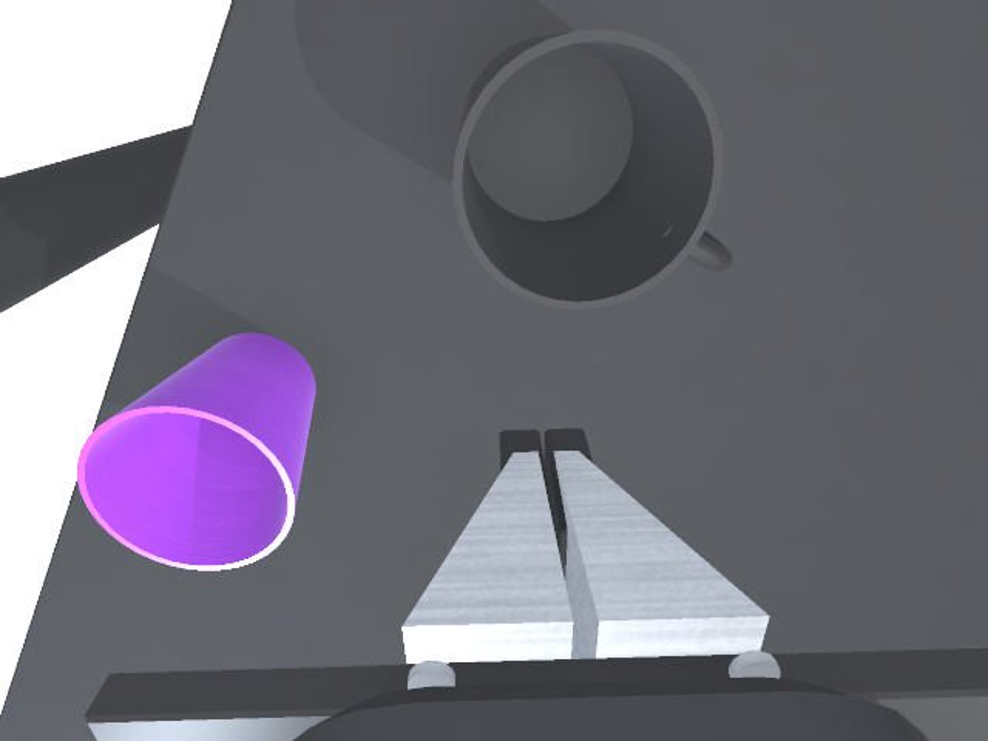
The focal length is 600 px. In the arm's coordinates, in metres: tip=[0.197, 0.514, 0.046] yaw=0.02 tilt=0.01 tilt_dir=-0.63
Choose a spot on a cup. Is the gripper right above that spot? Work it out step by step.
Cup: at (204, 465)
Spot straight below the gripper: (513, 289)
Offset right in the picture ≈ -0.165 m
Offset up in the picture ≈ -0.123 m
Picture right, in the arm's axes = (cos(yaw), sin(yaw)) = (cos(0.02), sin(0.02)) = (1.000, 0.020)
Picture up, in the arm's axes = (-sin(yaw), cos(yaw)) = (-0.020, 1.000)
Move = offset right × picture right + offset up × picture up = -0.165 × (1.000, 0.020) + (-0.123) × (-0.020, 1.000) = (-0.163, -0.126) m
Goal = tip + move = (0.197, 0.514) + (-0.163, -0.126) = (0.034, 0.388) m
Length of the move = √((-0.163)² + (-0.126)²) = 0.206 m
Lined up (within 0.02 m)? 0.206 ≥ 0.02, so no
